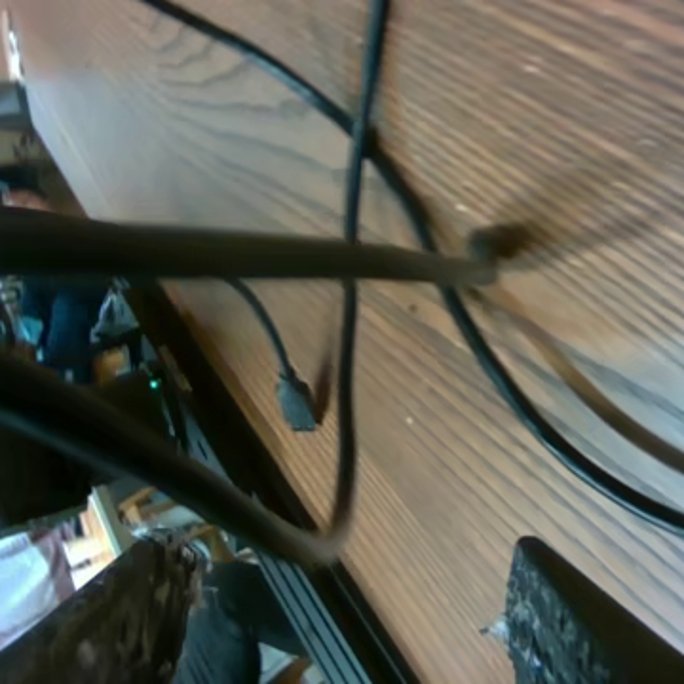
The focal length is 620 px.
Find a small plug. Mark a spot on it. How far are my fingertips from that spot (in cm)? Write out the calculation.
Where the fingertips would meet: at (354, 565), depth ≈ 9.5 cm
Small plug: at (295, 398), depth ≈ 27.7 cm
Ahead = object depth - fingertip depth = 27.7 - 9.5 = 18.2 cm
Right of the fingertips ≈ -2.7 cm
Down from the fingertips ≈ -0.8 cm
Straight-line distance = √(ahead² + right² + down²) = √(18.2² + (-2.7)² + (-0.8)²) = 18.4 cm
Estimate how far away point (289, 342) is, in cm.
28.6
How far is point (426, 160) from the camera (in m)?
0.176
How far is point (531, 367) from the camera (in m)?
0.163
